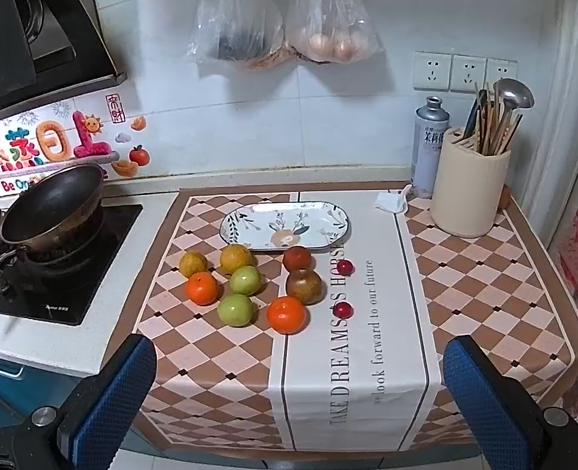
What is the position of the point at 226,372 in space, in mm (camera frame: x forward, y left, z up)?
(567, 102, -222)

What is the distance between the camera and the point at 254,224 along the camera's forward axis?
844mm

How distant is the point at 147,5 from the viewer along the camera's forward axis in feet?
2.21

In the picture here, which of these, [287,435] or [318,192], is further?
[318,192]

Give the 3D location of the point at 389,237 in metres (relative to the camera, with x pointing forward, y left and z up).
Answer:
(0.781, -0.217, -0.005)

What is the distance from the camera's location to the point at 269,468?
1.06 m

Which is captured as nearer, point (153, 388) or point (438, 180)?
point (153, 388)

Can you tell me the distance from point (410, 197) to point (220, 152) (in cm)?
49.6

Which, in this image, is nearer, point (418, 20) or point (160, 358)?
point (160, 358)

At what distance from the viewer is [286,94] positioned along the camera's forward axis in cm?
81.8

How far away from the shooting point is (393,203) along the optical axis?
0.85m

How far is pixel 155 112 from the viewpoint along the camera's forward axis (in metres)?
0.86

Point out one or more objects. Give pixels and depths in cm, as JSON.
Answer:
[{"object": "empty oval patterned plate", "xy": [286, 223], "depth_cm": 83.5}, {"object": "red fruit", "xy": [297, 258], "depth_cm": 69.5}]

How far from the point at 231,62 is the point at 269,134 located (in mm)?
251

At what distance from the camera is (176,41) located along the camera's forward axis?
73.6cm

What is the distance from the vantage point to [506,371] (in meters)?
0.50

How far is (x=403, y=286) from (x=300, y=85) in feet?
1.63

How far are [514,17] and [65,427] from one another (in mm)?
966
